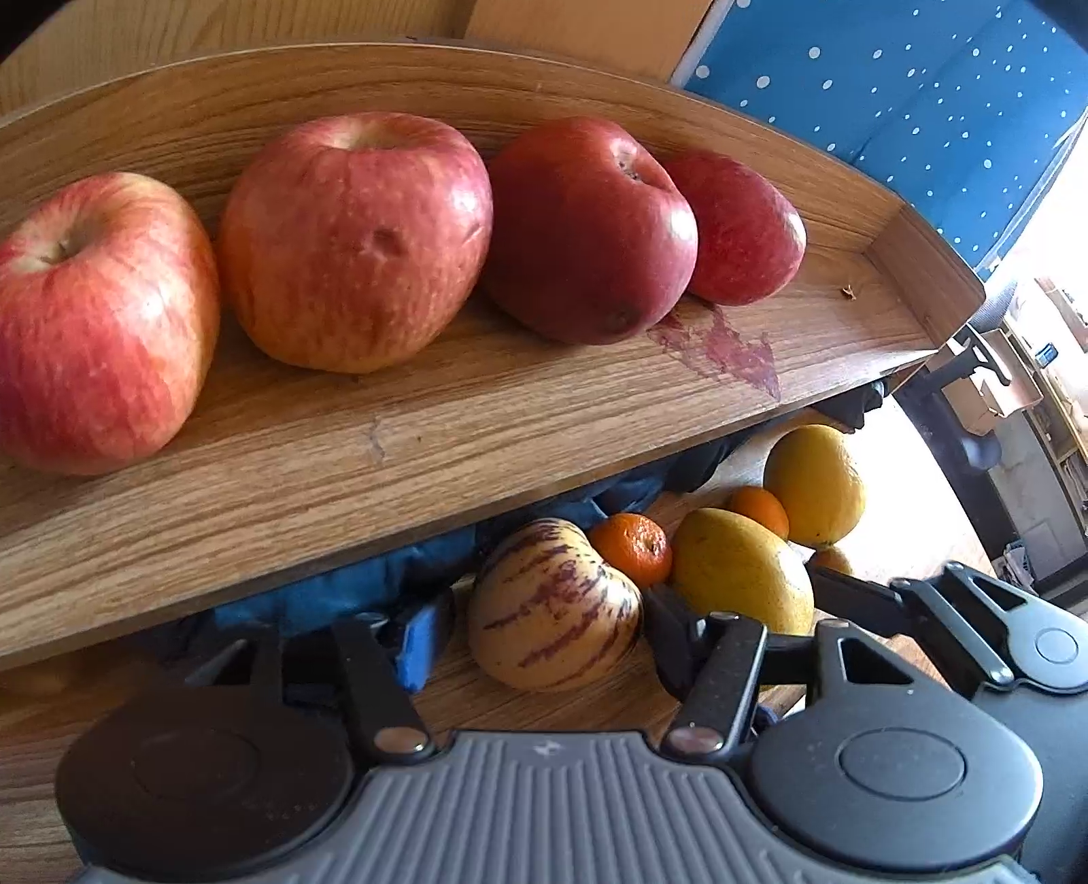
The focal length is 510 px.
the depth at the melon @ (554, 616) in cm? A rough figure will do.
13
Can I get the width of the melon @ (554, 616) in cm? A rough figure will do.
5
